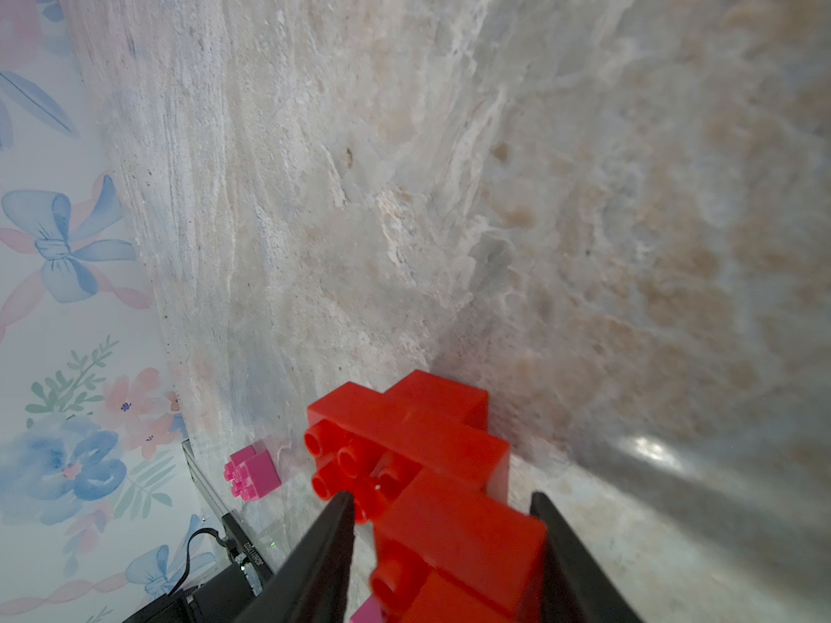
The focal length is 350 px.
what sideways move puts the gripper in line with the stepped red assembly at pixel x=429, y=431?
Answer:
Left 0.2 in
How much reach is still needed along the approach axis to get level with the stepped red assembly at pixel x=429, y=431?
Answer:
0.4 in
